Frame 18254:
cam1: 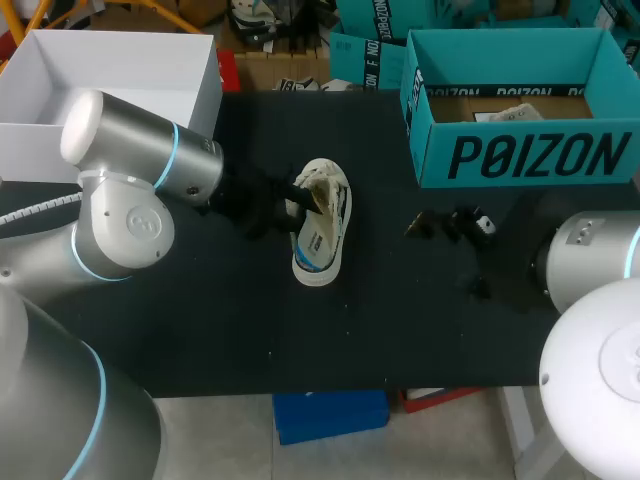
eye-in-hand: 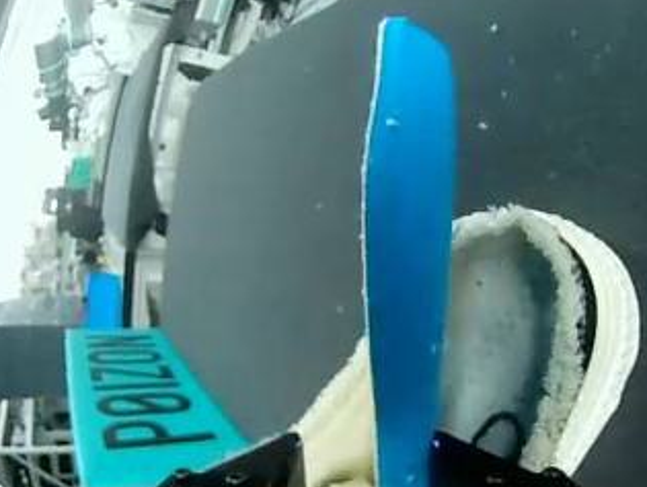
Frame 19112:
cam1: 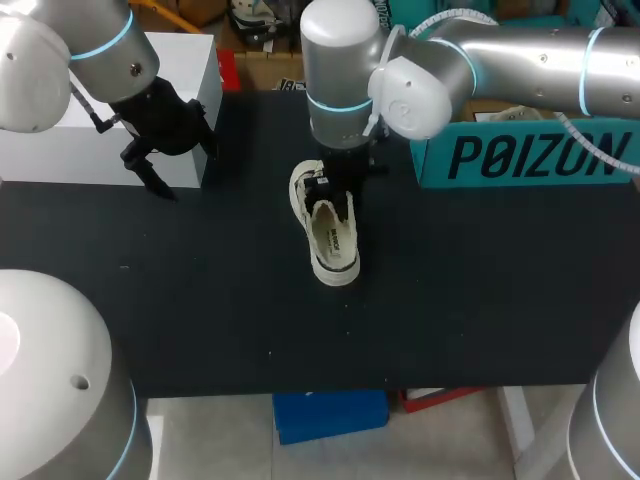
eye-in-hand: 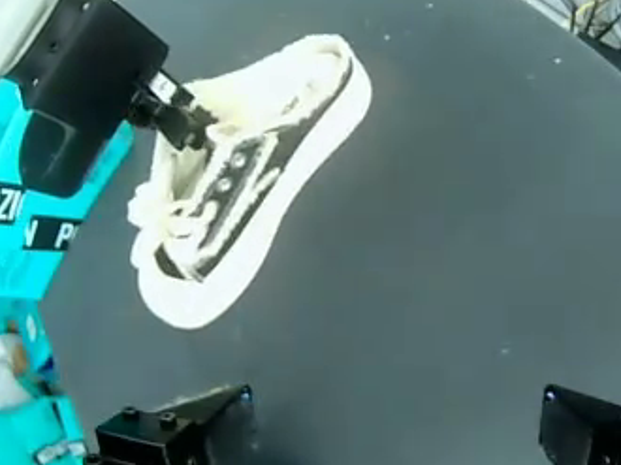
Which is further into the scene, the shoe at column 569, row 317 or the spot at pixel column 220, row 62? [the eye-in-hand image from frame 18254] spot at pixel column 220, row 62
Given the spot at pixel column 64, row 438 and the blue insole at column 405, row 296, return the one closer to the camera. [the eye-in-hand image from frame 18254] blue insole at column 405, row 296
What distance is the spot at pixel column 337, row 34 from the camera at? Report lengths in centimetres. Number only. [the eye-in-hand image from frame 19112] 34.0
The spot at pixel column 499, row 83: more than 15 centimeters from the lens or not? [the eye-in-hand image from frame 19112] yes
